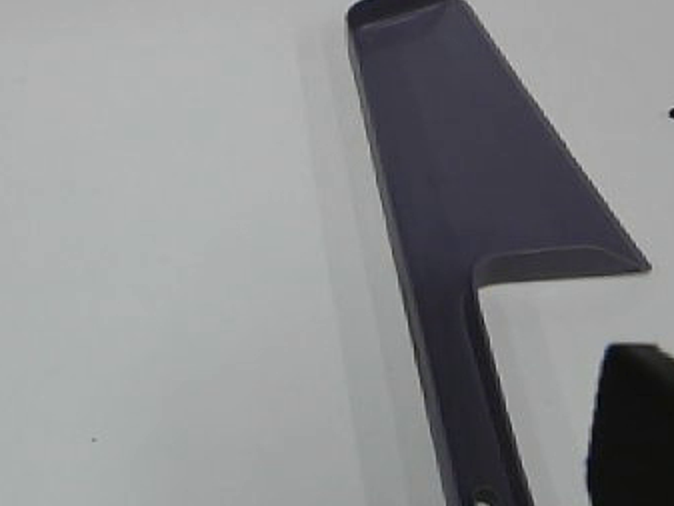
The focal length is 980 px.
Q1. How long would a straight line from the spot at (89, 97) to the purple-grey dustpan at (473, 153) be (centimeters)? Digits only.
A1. 21.0

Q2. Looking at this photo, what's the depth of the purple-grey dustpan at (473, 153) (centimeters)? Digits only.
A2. 51.6

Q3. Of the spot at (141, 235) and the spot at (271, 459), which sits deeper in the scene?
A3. spot at (141, 235)

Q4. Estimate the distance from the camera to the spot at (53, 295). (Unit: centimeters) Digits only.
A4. 45.4

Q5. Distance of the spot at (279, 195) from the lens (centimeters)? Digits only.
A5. 49.6

